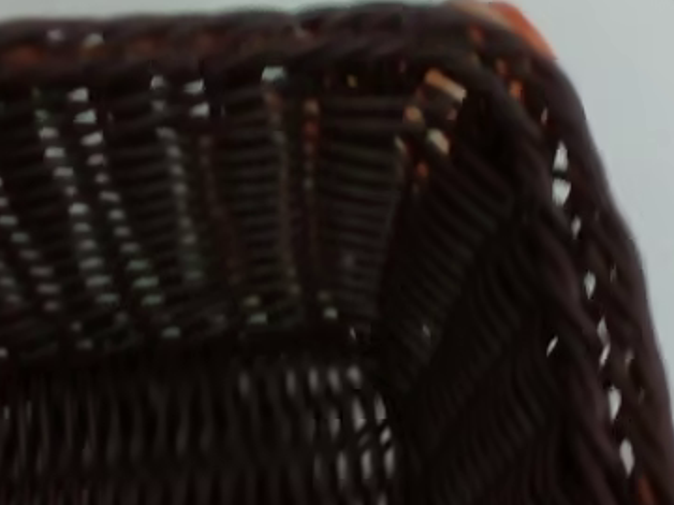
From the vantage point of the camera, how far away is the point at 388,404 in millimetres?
354

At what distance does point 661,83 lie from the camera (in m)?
0.47

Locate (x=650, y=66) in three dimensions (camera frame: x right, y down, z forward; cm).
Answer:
(13.3, -7.9, 47.8)

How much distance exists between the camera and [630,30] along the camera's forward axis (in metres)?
0.49

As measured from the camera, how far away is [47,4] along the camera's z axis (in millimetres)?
391

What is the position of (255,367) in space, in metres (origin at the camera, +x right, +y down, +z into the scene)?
(-0.025, 0.035, 0.349)

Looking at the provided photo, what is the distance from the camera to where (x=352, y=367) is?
1.170ft

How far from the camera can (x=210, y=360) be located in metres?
0.35

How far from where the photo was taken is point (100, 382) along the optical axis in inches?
13.21

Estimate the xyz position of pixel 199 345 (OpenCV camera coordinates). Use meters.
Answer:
(-0.042, 0.028, 0.347)

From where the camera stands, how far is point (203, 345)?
1.140 ft

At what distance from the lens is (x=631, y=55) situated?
47.8cm
